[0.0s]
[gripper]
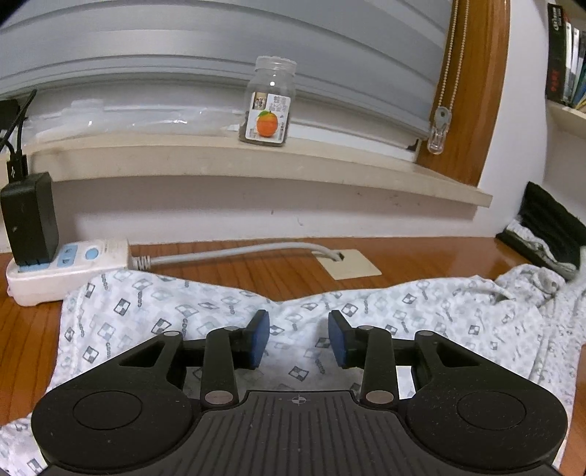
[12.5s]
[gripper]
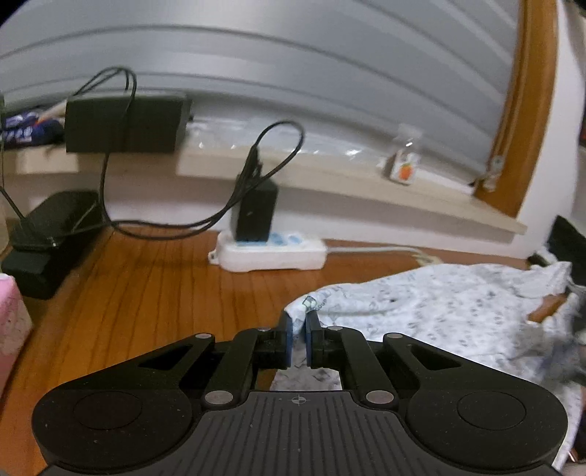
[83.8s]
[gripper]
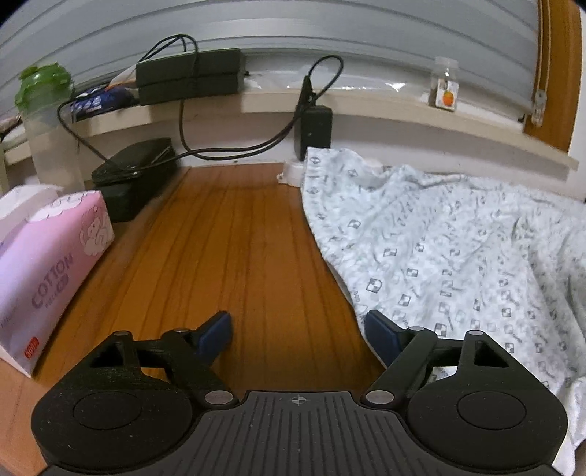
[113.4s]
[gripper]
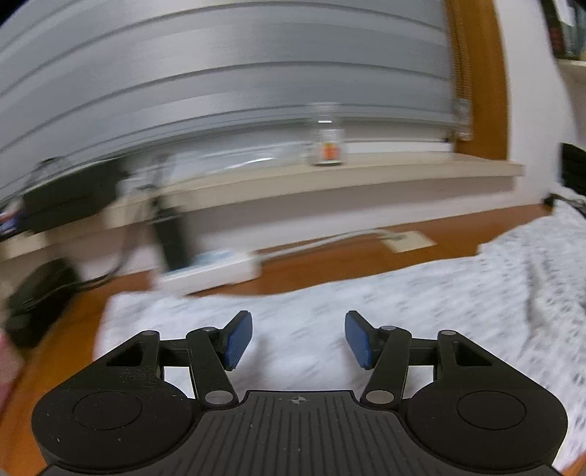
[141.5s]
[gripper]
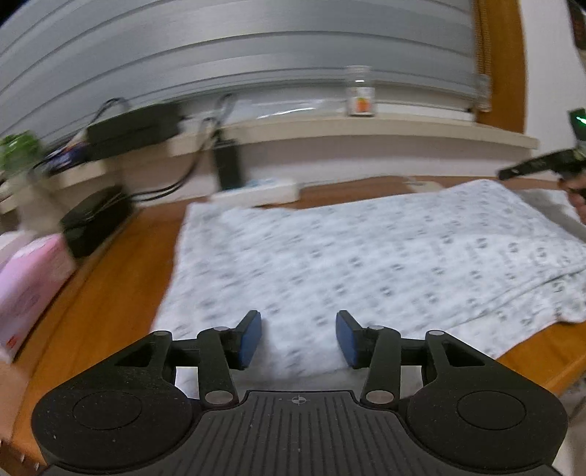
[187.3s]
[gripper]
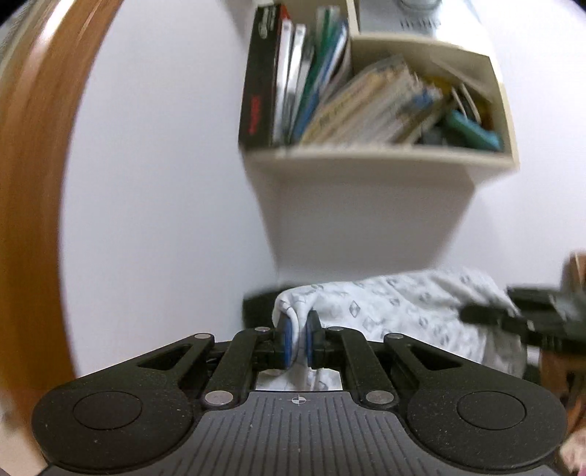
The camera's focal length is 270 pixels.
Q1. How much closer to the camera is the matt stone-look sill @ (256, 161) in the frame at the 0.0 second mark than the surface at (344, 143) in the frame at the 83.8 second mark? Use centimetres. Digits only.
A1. 16.9

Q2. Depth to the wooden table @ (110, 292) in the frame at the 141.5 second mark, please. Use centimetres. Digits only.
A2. 23.7

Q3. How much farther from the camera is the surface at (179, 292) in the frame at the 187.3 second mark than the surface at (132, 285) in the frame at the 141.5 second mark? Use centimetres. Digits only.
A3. 8.5

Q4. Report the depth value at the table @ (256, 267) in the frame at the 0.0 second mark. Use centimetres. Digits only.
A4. 26.6

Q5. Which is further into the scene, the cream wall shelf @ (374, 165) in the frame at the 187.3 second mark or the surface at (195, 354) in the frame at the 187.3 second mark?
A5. cream wall shelf @ (374, 165) in the frame at the 187.3 second mark

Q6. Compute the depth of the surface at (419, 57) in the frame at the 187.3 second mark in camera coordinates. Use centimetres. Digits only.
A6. 46.8

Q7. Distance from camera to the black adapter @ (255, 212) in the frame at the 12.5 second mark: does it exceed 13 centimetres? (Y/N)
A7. Y

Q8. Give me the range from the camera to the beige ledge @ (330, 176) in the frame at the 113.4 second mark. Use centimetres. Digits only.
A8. 35.3

